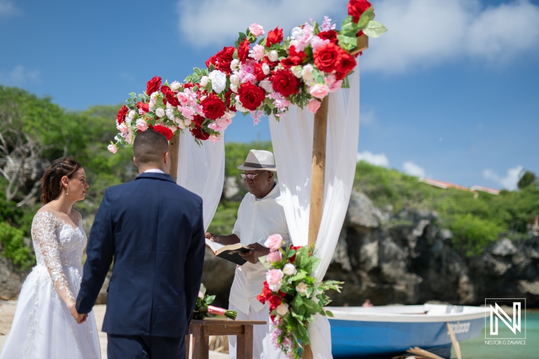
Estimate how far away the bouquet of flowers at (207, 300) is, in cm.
436.3
